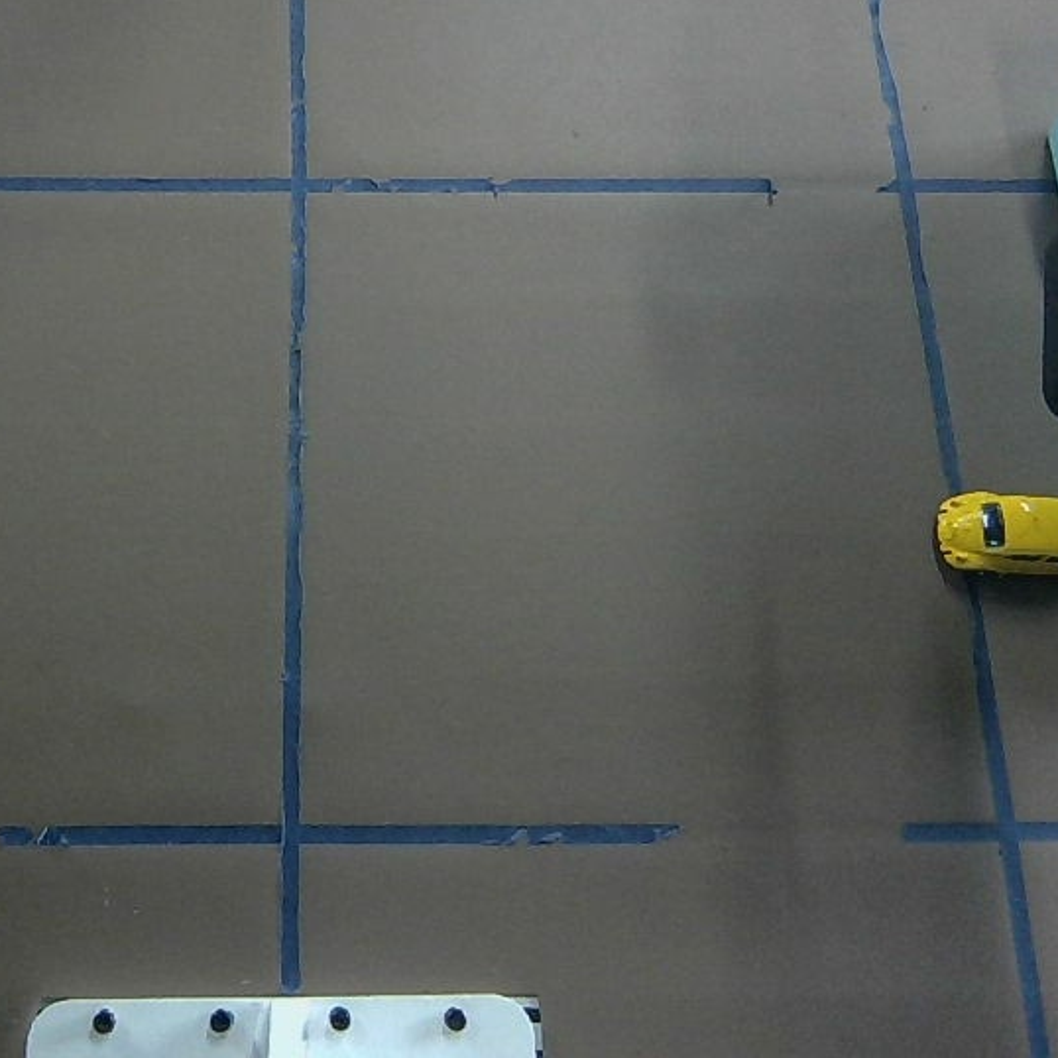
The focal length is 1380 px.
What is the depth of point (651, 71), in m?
0.93
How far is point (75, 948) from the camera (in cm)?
73.5
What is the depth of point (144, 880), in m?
0.75
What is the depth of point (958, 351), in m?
0.86
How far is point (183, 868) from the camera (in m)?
0.75
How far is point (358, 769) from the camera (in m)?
0.77
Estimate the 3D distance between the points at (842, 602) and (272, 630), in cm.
33.2
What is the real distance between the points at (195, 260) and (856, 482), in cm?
42.9
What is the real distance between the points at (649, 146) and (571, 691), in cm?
35.9
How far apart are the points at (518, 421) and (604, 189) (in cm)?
17.2
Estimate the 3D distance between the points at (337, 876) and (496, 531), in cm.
21.3
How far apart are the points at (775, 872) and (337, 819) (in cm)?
24.2
